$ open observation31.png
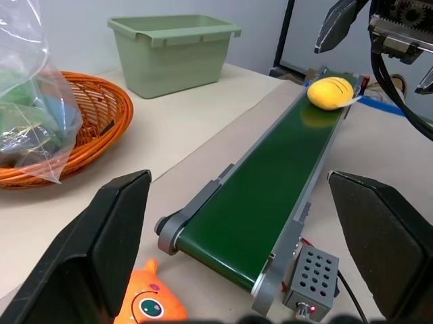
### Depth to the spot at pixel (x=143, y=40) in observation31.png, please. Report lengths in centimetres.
49.1 cm

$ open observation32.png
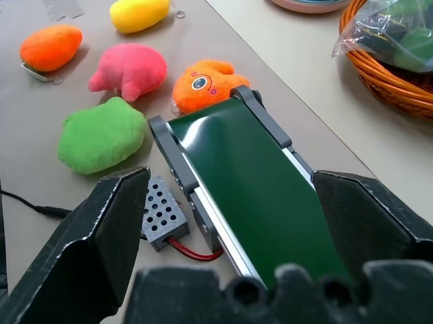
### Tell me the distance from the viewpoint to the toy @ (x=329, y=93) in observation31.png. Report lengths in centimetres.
45.7 cm

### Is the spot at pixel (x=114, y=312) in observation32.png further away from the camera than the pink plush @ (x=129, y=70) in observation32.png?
nope

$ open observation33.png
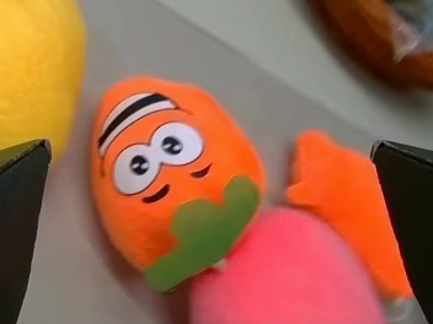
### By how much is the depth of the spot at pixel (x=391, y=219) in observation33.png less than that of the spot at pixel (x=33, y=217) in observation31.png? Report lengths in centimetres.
20.9 cm

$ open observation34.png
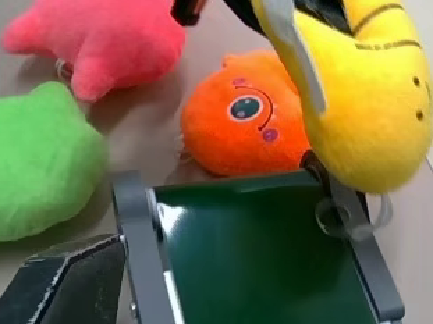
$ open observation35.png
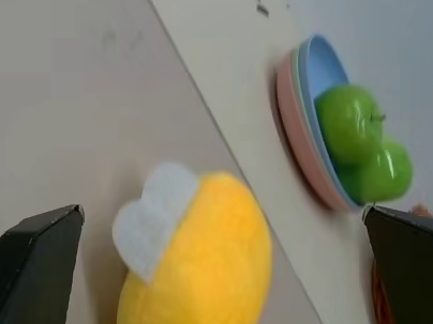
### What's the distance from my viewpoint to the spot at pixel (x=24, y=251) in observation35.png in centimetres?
6.9 cm

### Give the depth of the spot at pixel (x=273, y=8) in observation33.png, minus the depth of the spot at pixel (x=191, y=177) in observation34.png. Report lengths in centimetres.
10.1 cm

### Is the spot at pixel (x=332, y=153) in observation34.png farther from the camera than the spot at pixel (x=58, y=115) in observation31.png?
nope

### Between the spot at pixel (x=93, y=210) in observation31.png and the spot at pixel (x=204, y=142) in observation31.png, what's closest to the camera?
the spot at pixel (x=93, y=210) in observation31.png

